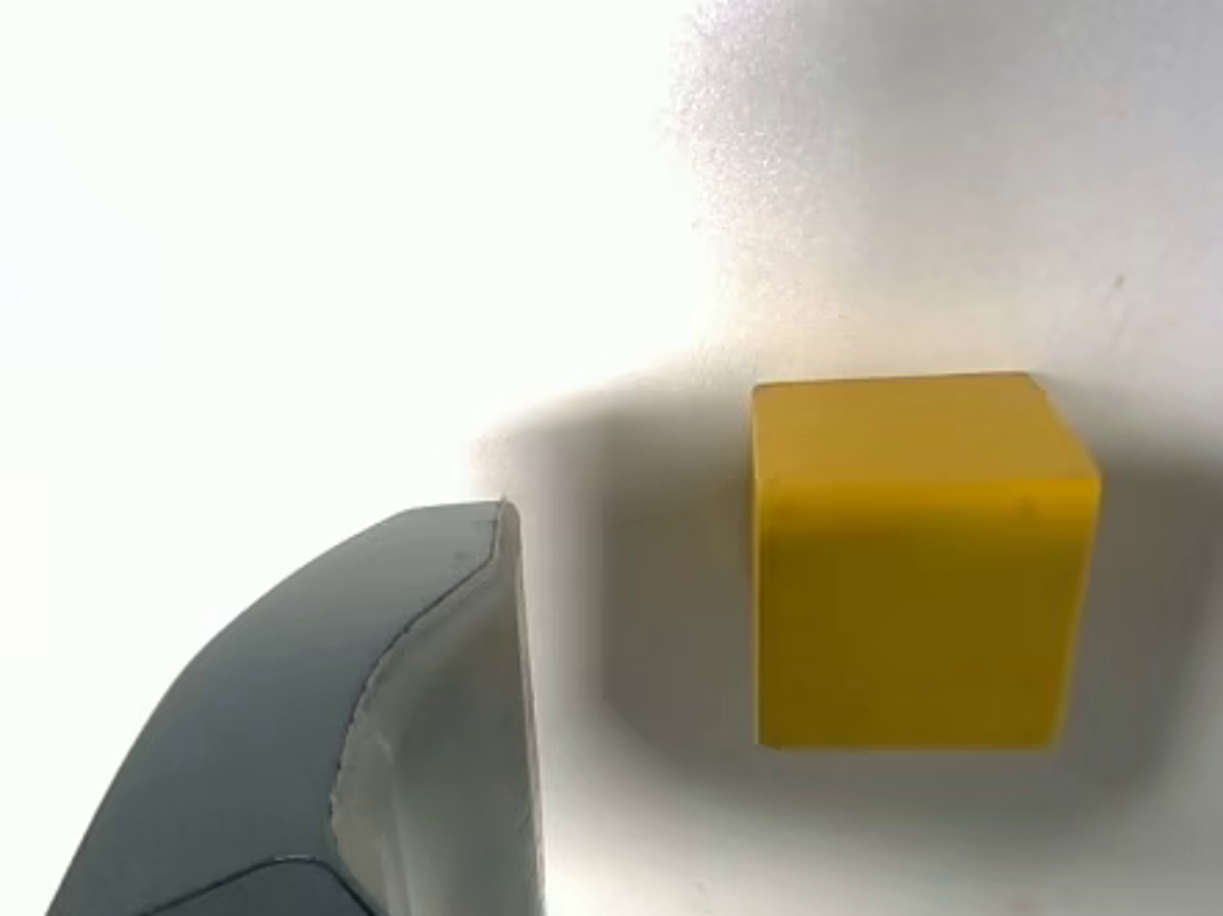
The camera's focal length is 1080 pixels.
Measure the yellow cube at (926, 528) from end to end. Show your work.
Actual span ~ 5.3 cm
Opposite edges: (926, 377), (926, 745)
Apparent span = 745 - 377 = 368 px
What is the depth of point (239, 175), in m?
0.163
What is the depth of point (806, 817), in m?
0.207
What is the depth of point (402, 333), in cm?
17.2
